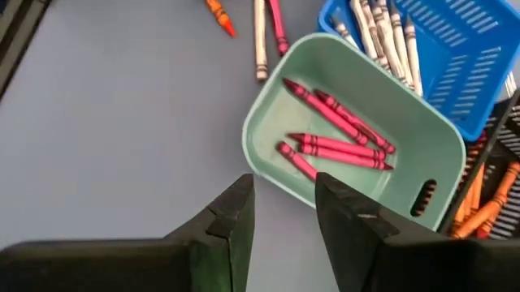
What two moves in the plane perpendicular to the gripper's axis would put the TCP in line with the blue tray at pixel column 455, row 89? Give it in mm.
To line the gripper up with the blue tray at pixel column 455, row 89 in its own frame, it should move 161 millimetres to the right and 21 millimetres up.
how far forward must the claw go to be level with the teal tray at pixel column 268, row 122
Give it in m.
Approx. 0.116 metres.
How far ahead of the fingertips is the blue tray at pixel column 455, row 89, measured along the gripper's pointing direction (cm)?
13.9 centimetres from the fingertips.
